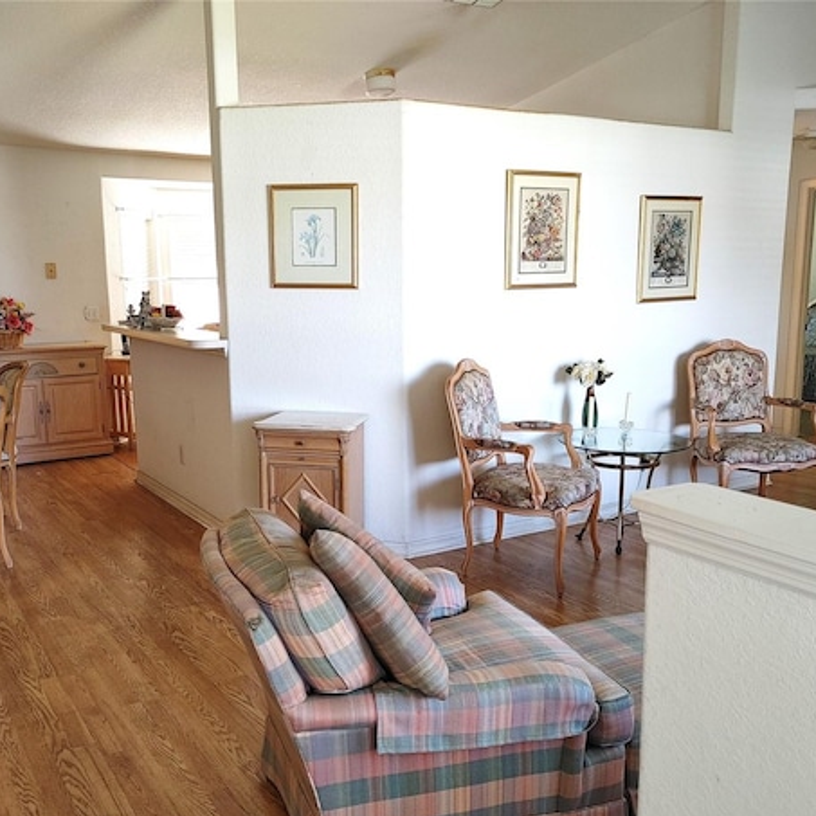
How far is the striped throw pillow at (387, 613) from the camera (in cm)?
179.8
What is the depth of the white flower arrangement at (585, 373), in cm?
454.5
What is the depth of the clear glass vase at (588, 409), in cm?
455.9
